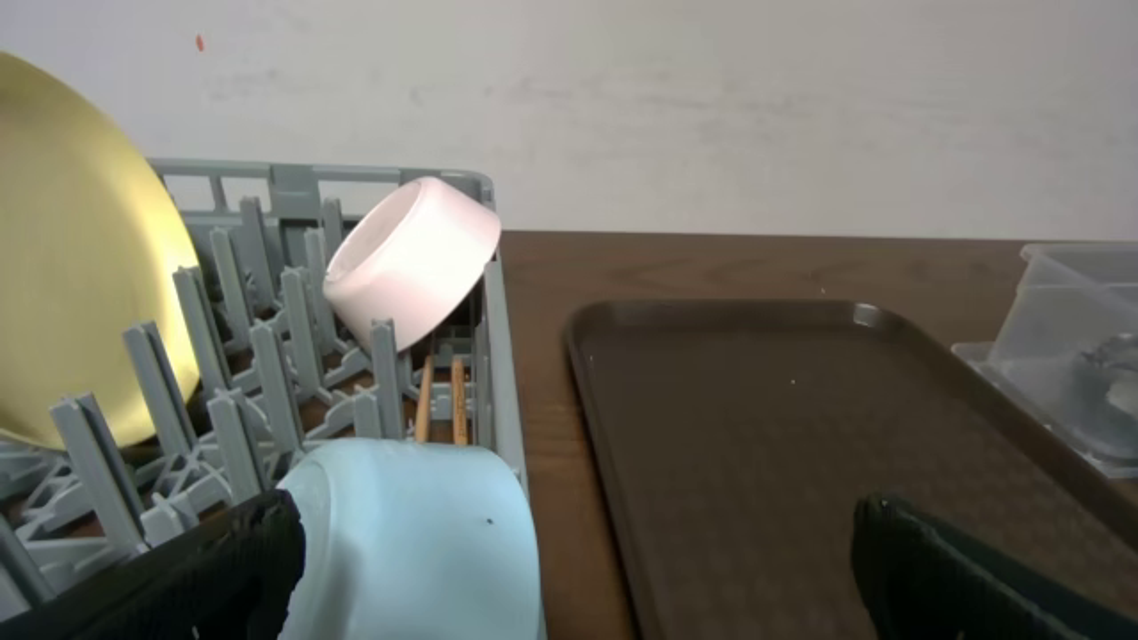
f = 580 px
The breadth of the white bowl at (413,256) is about 10.2 cm.
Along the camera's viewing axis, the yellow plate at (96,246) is 30.2 cm out.
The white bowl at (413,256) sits 31.3 cm from the camera.
